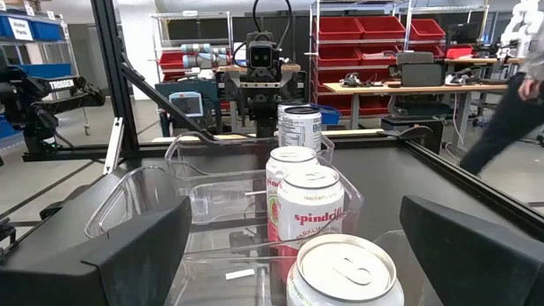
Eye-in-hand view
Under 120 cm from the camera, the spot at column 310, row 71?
no
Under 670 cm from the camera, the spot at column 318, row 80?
yes
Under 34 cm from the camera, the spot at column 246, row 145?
no
